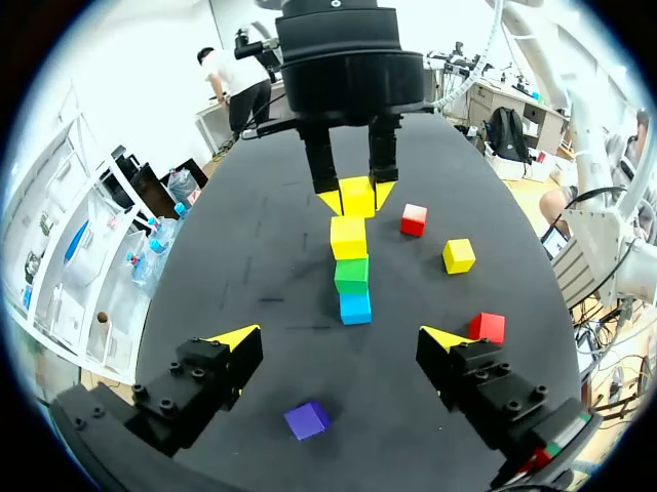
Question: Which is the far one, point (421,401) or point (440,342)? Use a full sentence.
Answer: Given point (421,401) and point (440,342), the farther one from the lens is point (421,401).

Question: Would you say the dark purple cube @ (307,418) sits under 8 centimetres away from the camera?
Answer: No

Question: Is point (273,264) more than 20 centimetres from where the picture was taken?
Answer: Yes

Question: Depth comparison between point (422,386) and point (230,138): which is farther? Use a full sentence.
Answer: Of point (422,386) and point (230,138), the one farther from the camera is point (230,138).

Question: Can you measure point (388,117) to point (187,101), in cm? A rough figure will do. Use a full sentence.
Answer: The actual distance between point (388,117) and point (187,101) is close to 314 centimetres.

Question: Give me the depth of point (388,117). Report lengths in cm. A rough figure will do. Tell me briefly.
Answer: From the lens, point (388,117) is about 13 centimetres away.

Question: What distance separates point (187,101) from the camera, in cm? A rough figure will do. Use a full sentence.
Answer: From the look of it, point (187,101) is 176 centimetres from the camera.

